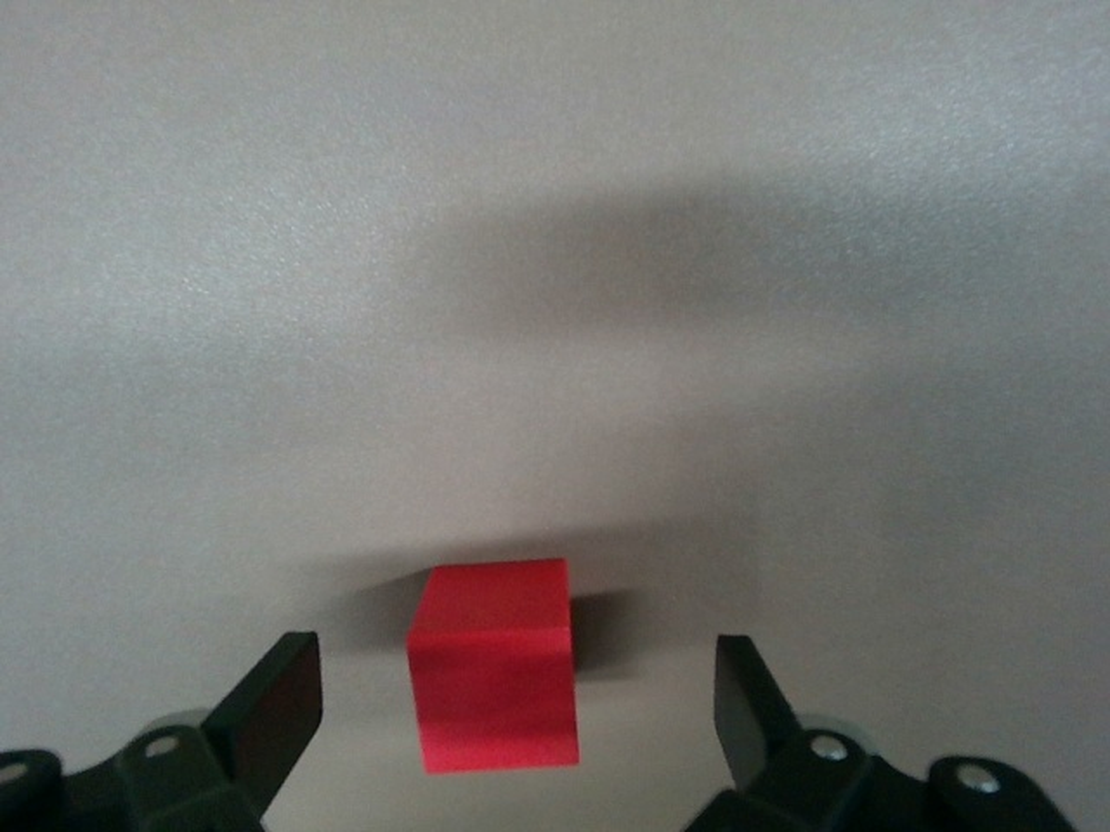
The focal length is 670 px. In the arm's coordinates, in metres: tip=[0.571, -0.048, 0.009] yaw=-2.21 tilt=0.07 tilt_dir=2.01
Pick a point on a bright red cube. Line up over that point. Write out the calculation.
Bright red cube: pixel (495, 666)
Going straight down, the gripper lands at: (518, 677)
Gap right in the picture ≈ -0.002 m
Gap up in the picture ≈ 0.017 m
Picture right, in the arm's axes = (cos(yaw), sin(yaw)) = (cos(-2.21), sin(-2.21)) = (-0.597, -0.803)
Picture up, in the arm's axes = (-sin(yaw), cos(yaw)) = (0.803, -0.597)
Move = gap right × picture right + gap up × picture up = -0.002 × (-0.597, -0.803) + 0.017 × (0.803, -0.597) = (0.015, -0.009) m
Goal = tip + move = (0.571, -0.048) + (0.015, -0.009) = (0.586, -0.057) m
Distance to move = √(0.015² + (-0.009)²) = 0.017 m
Lined up already (within 0.02 m)? 0.017 < 0.02, so yes
